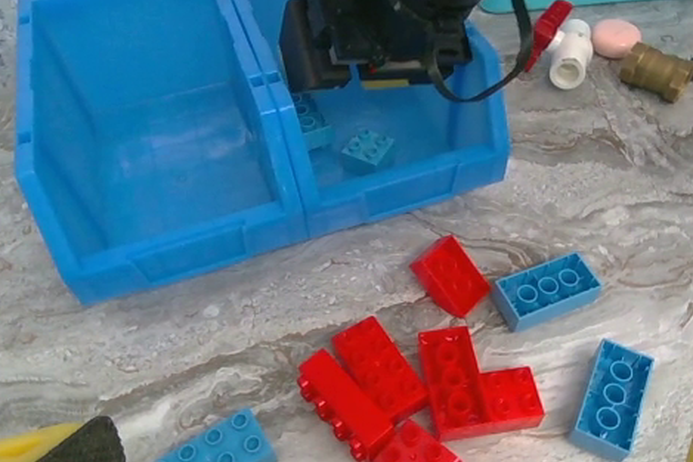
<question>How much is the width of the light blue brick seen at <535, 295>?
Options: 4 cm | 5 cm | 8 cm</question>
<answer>4 cm</answer>
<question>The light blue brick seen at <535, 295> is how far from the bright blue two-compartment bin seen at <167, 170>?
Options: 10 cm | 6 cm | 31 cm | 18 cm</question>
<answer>31 cm</answer>
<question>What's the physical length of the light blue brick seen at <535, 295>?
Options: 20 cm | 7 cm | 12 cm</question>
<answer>7 cm</answer>
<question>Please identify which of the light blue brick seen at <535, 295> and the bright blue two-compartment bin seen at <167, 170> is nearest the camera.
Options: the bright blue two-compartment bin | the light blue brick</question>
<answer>the light blue brick</answer>
